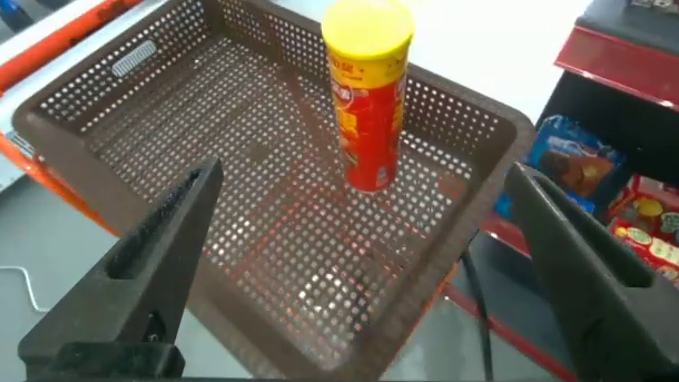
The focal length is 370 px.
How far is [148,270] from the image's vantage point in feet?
0.27

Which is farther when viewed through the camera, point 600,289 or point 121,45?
point 121,45

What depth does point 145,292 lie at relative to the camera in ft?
0.25

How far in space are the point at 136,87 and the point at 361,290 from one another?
16.46 inches

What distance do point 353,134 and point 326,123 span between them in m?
0.13

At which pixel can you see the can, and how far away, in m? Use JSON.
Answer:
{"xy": [366, 94], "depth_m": 0.287}

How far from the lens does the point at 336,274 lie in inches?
14.98

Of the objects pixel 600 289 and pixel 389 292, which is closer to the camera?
pixel 600 289

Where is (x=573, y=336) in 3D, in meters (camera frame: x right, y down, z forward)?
(0.059, 0.037, 0.092)

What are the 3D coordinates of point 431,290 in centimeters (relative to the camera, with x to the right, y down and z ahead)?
(8.1, 8.7, 32.1)

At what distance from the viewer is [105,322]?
6.9 cm

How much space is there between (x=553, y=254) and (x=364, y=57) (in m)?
0.20

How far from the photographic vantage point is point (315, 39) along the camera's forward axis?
43.7 centimetres

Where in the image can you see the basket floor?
(235, 189)

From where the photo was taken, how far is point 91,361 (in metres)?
0.06

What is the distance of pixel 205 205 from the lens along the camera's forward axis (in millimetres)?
114

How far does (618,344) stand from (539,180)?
0.05 meters

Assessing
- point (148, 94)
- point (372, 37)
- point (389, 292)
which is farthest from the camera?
point (148, 94)

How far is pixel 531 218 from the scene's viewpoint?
11.3 cm
